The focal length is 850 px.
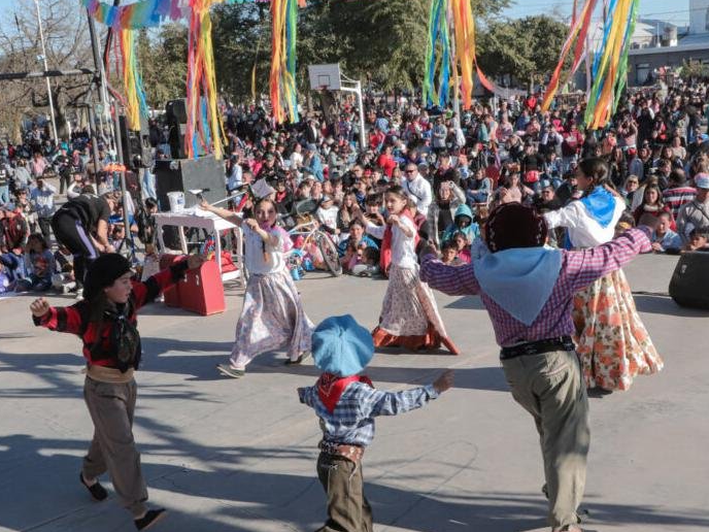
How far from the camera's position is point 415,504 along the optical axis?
14.7 feet

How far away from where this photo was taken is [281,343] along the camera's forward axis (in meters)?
7.05

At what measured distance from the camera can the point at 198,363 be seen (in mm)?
7459

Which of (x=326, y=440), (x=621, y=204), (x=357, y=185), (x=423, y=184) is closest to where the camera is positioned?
(x=326, y=440)

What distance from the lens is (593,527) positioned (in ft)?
13.4

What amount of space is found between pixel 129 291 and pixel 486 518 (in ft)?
7.15

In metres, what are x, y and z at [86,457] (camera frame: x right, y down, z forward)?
(-1.51, 1.07, 4.78)

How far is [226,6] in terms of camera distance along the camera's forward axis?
28157mm

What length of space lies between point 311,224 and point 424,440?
6598 mm

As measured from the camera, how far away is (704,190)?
10.4 metres

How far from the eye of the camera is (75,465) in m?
5.38

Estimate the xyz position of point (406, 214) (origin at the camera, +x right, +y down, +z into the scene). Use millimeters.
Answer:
(447, -437, 7278)

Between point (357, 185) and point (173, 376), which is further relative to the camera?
point (357, 185)

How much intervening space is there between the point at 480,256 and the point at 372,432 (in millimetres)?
957

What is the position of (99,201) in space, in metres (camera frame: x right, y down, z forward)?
(-2.75, -0.69, 9.20)

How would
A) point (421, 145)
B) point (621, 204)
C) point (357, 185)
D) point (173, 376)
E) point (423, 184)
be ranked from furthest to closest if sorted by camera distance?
point (421, 145) > point (357, 185) > point (423, 184) > point (173, 376) > point (621, 204)

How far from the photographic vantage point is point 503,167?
49.2 feet

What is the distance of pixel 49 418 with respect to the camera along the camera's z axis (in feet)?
20.7

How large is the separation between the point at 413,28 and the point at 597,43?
2222cm

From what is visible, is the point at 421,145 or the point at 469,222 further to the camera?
the point at 421,145

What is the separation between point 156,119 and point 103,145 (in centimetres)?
856

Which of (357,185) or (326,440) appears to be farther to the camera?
(357,185)

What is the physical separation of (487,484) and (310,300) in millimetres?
5271
